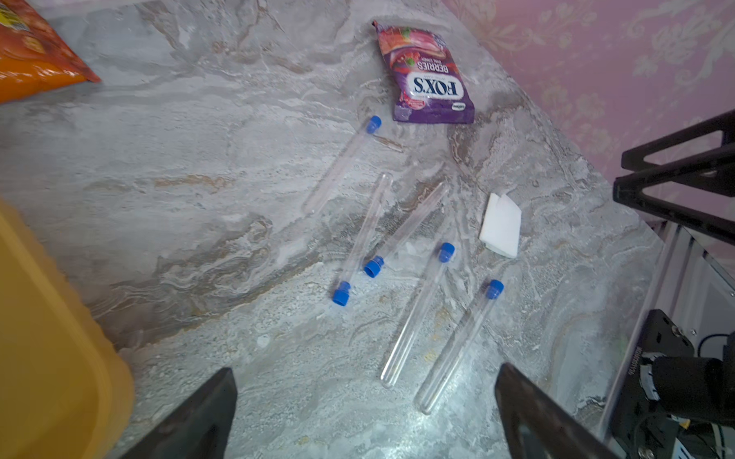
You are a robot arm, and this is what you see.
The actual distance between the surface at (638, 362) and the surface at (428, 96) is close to 42.8 centimetres.
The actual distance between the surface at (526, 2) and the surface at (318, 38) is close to 39.9 centimetres.
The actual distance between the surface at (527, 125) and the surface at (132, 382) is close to 59.2 centimetres.
